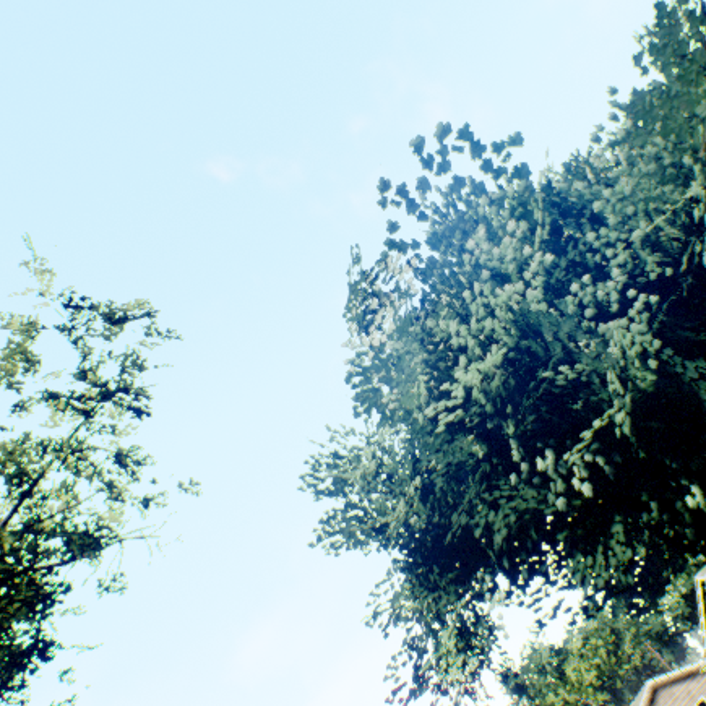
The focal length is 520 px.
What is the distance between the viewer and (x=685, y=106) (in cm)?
510

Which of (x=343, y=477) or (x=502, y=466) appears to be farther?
(x=343, y=477)

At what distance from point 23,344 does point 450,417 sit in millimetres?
12481

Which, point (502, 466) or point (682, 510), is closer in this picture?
point (682, 510)

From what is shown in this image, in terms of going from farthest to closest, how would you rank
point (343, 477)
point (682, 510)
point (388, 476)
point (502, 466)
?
1. point (343, 477)
2. point (388, 476)
3. point (502, 466)
4. point (682, 510)

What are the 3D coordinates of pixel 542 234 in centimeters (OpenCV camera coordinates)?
(334, -207, 856)

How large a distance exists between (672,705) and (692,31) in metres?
54.5

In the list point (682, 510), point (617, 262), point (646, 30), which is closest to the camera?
point (682, 510)

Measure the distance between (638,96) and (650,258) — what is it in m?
2.53

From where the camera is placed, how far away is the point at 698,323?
25.1 feet

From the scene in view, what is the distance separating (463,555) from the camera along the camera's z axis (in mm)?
10529

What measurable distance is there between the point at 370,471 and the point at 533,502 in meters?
5.22

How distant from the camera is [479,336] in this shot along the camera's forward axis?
25.6 feet

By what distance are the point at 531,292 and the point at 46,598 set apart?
607 inches

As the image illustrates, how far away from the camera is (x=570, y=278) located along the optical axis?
7868 mm

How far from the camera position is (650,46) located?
16.8 feet

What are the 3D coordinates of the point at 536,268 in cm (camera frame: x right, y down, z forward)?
(276, -126, 739)

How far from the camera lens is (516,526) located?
858 cm

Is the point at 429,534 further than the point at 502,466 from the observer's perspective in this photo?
Yes

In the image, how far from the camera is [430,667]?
996 centimetres

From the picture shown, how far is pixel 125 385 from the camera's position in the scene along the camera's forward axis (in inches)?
629

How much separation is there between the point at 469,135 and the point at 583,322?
410cm

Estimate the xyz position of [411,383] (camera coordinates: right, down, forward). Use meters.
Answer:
(0.94, 0.45, 8.02)
